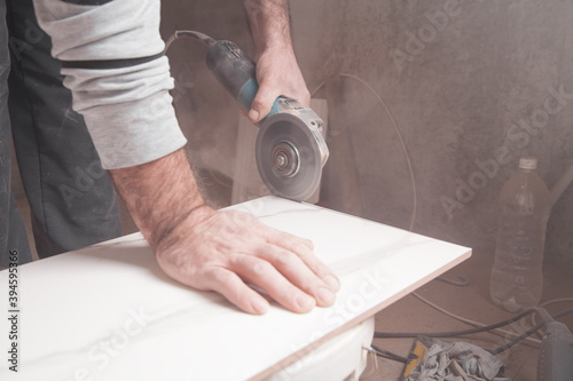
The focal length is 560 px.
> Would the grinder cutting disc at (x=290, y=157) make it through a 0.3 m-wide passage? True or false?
True.
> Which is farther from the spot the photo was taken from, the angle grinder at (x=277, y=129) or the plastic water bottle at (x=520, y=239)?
The farther one is the plastic water bottle.
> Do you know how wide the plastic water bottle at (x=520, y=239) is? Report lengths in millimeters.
About 95 mm.
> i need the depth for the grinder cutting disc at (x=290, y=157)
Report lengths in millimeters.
I'd say 739 mm.
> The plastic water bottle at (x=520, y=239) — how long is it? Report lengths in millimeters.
It's 314 mm long.
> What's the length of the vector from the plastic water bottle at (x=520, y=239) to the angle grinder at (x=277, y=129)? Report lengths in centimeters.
Roughly 65 cm in a straight line.
